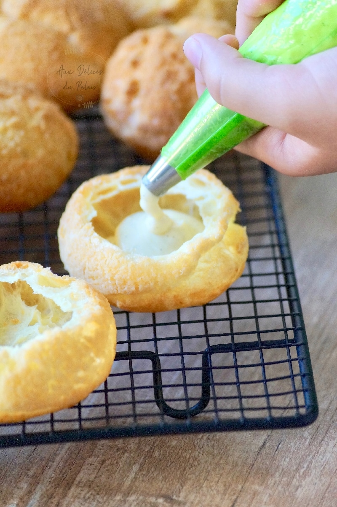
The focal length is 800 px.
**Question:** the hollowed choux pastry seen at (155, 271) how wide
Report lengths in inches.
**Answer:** 3.1 in.

